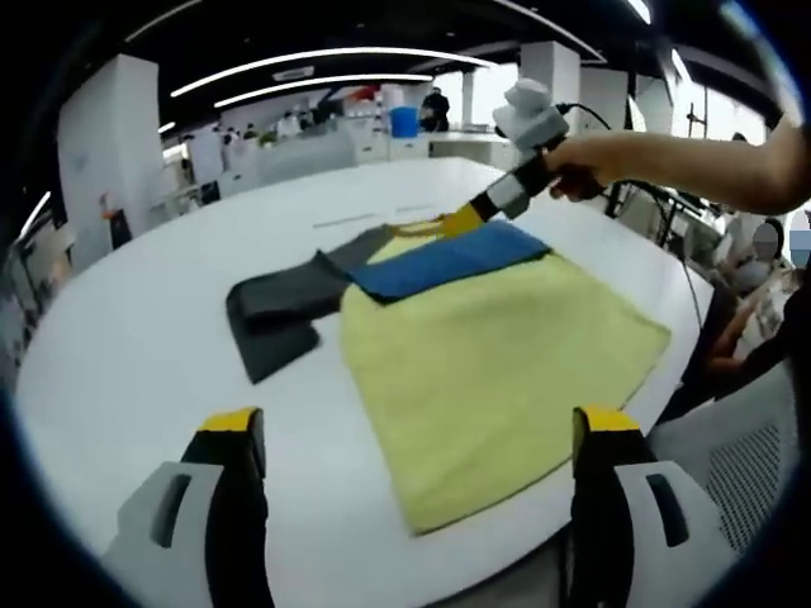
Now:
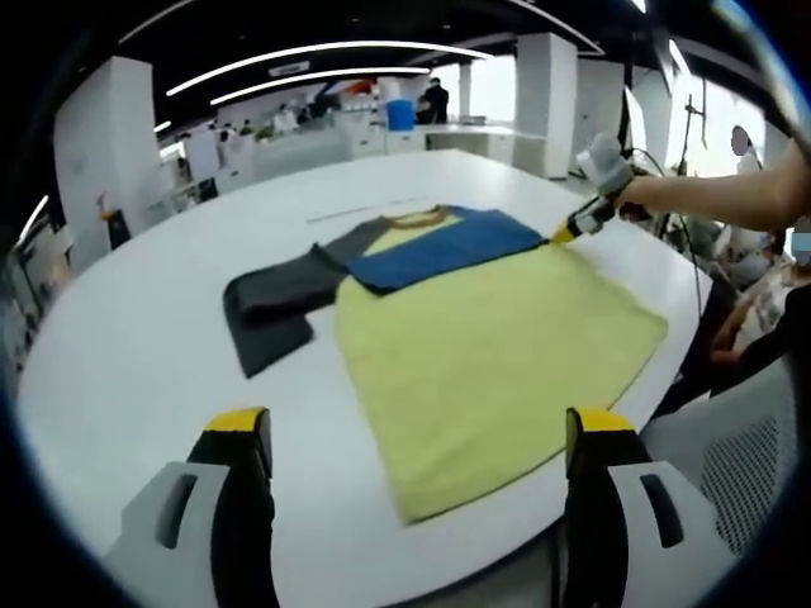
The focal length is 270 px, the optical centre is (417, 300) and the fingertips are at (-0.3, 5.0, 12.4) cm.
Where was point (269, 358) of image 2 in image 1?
[275, 365]
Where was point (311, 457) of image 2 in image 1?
[316, 466]
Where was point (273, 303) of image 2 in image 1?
[277, 309]
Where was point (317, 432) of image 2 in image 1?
[322, 440]
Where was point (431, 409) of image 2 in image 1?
[437, 419]
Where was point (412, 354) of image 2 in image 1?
[418, 363]
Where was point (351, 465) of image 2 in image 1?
[356, 474]
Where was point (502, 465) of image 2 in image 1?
[508, 475]
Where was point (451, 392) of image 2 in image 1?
[457, 401]
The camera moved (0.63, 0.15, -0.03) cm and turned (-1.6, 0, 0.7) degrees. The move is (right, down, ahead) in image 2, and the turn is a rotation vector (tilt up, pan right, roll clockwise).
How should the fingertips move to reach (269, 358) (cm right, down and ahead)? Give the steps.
In image 1: (275, 365)
Lens distortion: too large to triangulate
Depth by eye ≈ 24.8 cm
Right of the camera ≈ -15.4 cm
Down from the camera ≈ 6.2 cm
Offset = (right, down, depth) - fingertips = (-15.4, 6.2, 24.8) - (-0.3, 5.0, 12.4) = (-15.1, 1.2, 12.4) cm
If I closed now, would that point be between the fingertips? no
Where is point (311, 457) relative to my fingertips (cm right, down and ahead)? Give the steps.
In image 1: (316, 466)
Lens distortion: too large to triangulate
Depth by eye ≈ 17.1 cm
Right of the camera ≈ -8.2 cm
Down from the camera ≈ 12.2 cm
Offset = (right, down, depth) - fingertips = (-8.2, 12.2, 17.1) - (-0.3, 5.0, 12.4) = (-7.9, 7.2, 4.7) cm
If I closed now, would that point be between the fingertips? no
